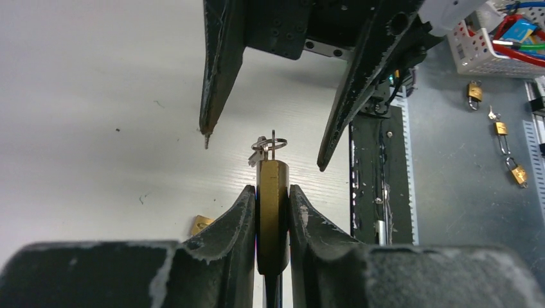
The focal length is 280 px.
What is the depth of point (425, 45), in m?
0.41
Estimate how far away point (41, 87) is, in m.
0.35
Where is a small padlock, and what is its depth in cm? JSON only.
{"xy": [519, 172], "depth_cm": 58.0}
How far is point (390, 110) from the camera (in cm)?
52.3
